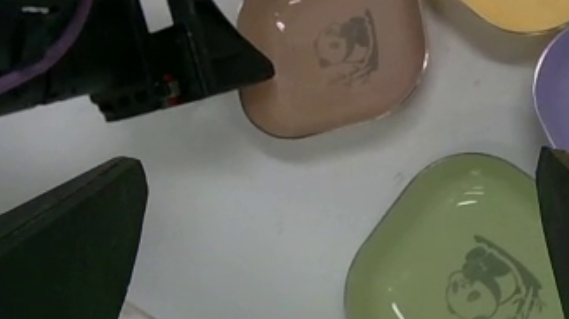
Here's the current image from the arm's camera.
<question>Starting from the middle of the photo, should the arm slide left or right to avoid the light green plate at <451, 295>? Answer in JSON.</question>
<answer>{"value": "left"}</answer>
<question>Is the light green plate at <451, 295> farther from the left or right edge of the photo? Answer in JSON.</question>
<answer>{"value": "left"}</answer>
